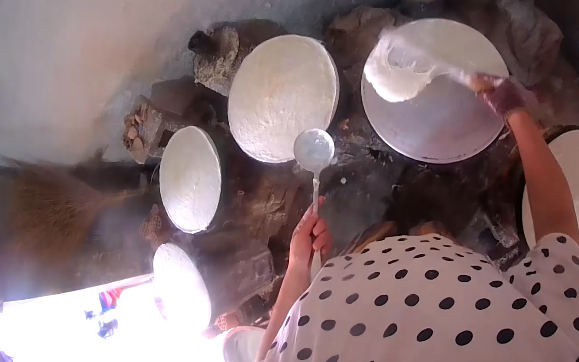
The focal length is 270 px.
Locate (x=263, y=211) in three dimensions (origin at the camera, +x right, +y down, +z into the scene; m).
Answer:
(-0.116, 0.131, 1.182)

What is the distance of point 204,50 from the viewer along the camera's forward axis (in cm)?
97.4

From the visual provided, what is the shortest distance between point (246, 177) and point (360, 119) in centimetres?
45.6

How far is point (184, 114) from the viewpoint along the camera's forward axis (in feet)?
4.619

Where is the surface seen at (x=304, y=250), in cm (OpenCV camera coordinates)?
(2.3, 12.2, 46.7)

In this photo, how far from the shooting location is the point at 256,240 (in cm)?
131.2

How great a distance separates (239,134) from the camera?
813 mm

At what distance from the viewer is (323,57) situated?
66.8 cm

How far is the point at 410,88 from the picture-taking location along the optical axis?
56.3 centimetres

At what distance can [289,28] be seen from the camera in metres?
1.208

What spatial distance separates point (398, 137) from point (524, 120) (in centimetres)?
30.4

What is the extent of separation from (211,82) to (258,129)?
1.400 ft

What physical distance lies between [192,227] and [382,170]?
987mm

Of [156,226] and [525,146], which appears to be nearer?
[525,146]

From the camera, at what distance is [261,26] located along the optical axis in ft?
3.743

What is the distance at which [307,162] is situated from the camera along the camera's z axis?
607mm

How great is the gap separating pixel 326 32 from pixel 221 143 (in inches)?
36.46

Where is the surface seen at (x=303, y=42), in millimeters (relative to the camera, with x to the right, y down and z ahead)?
(27, -391, 701)

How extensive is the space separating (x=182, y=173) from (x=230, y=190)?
0.675ft

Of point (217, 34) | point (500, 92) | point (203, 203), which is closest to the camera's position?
point (500, 92)

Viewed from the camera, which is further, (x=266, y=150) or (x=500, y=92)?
(x=266, y=150)

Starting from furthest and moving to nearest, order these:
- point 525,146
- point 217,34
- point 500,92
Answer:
point 217,34 → point 500,92 → point 525,146

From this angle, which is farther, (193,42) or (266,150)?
(193,42)
